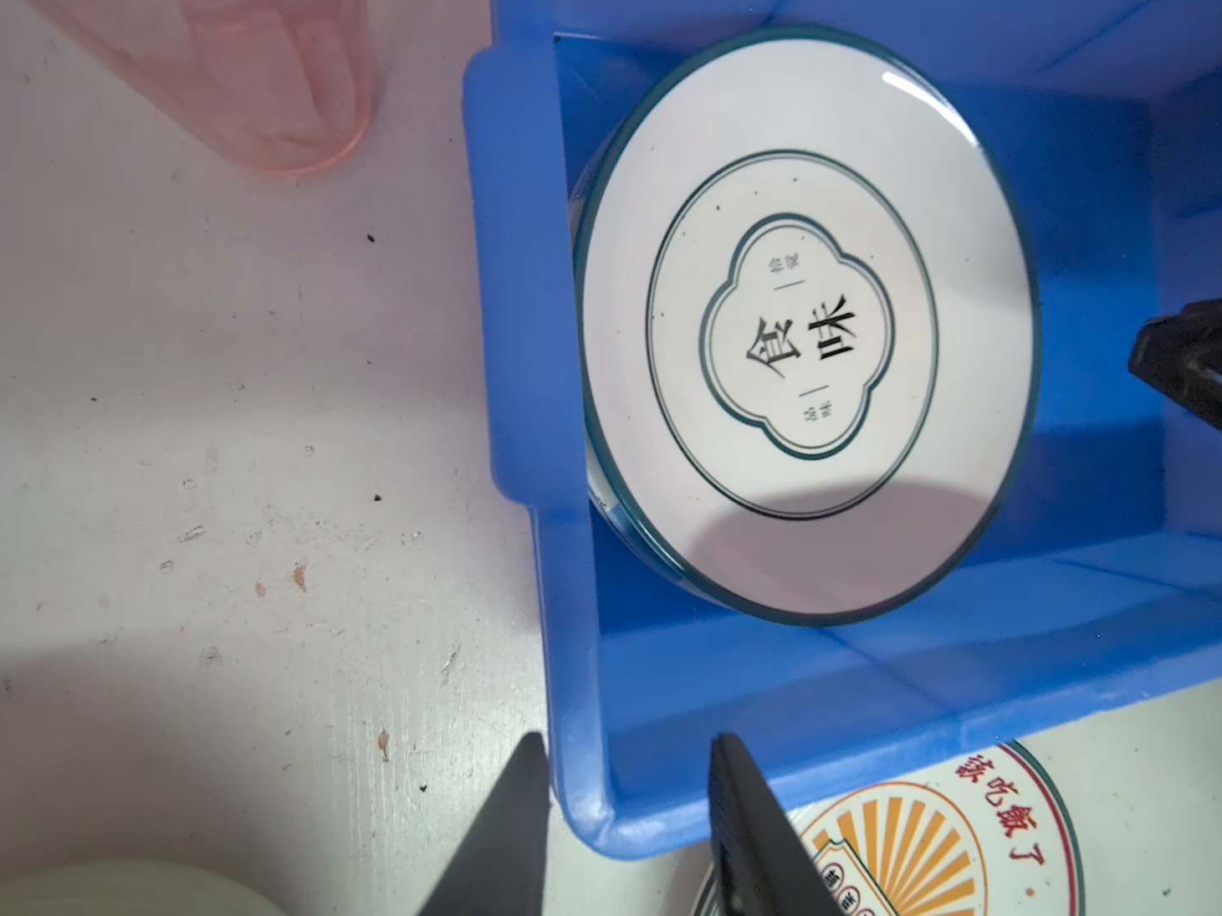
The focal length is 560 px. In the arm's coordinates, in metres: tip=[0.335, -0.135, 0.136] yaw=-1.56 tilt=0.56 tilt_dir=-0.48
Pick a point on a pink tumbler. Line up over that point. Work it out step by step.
Pink tumbler: at (239, 71)
Going straight down, the gripper lands at: (584, 702)
Error right in the picture ≈ -0.074 m
Error up in the picture ≈ 0.132 m
Picture right, in the arm's axes = (cos(yaw), sin(yaw)) = (cos(-1.56), sin(-1.56)) = (0.011, -1.000)
Picture up, in the arm's axes = (-sin(yaw), cos(yaw)) = (1.000, 0.011)
Move = error right * picture right + error up * picture up = -0.074 * (0.011, -1.000) + 0.132 * (1.000, 0.011) = (0.131, 0.075) m
Target = tip + move = (0.335, -0.135) + (0.131, 0.075) = (0.466, -0.060) m
Length of the move = sqrt(0.131^2 + 0.075^2) = 0.151 m
Lined up to begin with (within 0.02 m)? 0.151 >= 0.02, so no
